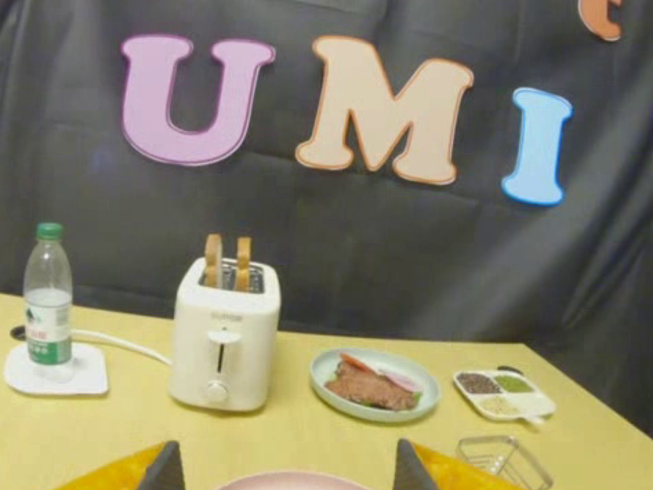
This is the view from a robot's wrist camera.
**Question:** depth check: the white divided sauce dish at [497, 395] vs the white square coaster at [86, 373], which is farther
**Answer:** white divided sauce dish

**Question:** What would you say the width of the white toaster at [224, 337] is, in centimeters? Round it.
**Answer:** 12

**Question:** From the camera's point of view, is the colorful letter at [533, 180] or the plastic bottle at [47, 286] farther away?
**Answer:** colorful letter

